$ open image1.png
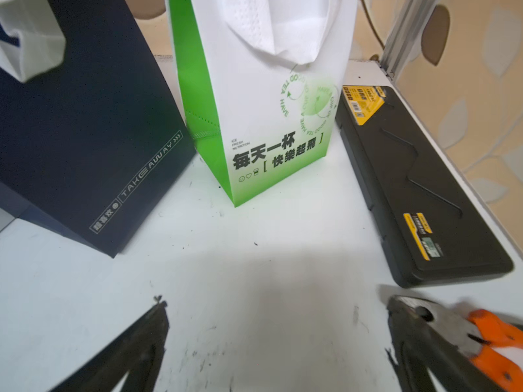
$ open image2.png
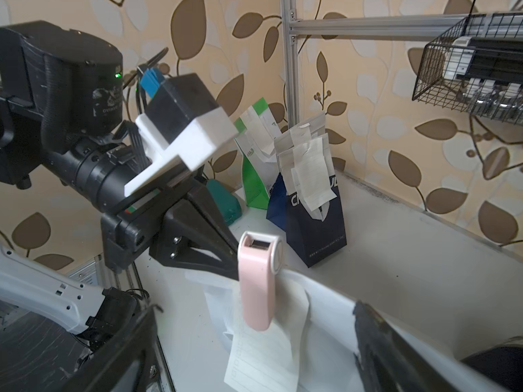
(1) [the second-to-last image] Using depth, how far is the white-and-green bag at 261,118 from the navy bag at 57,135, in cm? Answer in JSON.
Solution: {"value_cm": 12.5}
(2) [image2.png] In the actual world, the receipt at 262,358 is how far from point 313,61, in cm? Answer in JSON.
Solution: {"value_cm": 77.2}
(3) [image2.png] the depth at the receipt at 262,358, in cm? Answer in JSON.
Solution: {"value_cm": 21.6}
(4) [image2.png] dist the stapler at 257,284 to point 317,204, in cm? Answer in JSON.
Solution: {"value_cm": 36.5}
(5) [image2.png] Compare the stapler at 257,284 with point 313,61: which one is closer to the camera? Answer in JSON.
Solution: {"value": "stapler at 257,284"}
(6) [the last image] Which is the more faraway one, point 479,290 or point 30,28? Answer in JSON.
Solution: {"value": "point 479,290"}
